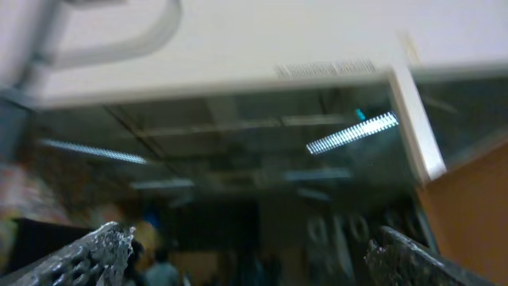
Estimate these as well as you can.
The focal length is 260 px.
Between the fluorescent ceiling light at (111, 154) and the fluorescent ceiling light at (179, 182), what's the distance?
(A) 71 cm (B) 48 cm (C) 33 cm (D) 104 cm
D
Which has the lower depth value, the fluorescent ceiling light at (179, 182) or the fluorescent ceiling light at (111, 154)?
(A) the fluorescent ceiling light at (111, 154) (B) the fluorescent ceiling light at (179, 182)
A
